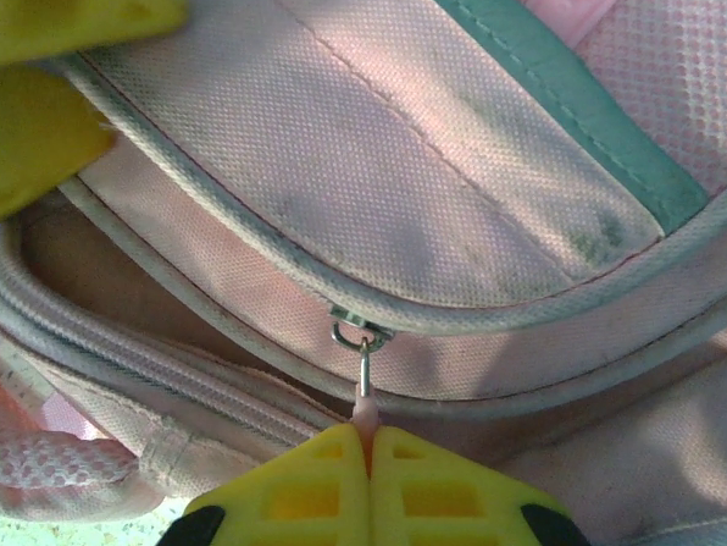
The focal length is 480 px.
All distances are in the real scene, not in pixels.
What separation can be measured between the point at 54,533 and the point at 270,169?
0.155 meters

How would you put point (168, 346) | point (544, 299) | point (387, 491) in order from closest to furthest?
1. point (387, 491)
2. point (544, 299)
3. point (168, 346)

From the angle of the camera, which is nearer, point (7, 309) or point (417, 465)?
point (417, 465)

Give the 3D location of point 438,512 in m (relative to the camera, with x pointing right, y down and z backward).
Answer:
(0.011, 0.036, -0.071)

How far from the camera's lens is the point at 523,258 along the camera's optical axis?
9.0cm

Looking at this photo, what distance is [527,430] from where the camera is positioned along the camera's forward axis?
119 mm

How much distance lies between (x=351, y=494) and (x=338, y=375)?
46 millimetres

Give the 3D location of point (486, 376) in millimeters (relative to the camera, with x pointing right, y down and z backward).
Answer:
(28, 24, -108)

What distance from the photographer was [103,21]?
0.065m

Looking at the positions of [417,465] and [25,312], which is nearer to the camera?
[417,465]

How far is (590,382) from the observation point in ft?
0.345

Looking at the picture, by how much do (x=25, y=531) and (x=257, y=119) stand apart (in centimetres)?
16.7

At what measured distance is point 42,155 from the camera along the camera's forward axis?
3.80 inches

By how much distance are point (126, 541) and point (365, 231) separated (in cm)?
14.3

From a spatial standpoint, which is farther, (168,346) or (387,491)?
(168,346)

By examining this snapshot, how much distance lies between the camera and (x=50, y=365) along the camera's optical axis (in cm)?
10.2

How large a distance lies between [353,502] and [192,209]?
74mm

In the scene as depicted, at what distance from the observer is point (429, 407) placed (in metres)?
0.110

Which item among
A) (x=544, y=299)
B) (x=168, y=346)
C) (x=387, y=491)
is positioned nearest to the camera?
(x=387, y=491)

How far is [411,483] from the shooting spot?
7.0 centimetres

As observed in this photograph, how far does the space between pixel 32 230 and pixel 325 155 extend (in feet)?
0.276

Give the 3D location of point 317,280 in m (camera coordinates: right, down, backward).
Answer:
(-0.009, 0.001, -0.091)

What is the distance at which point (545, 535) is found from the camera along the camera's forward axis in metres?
0.056
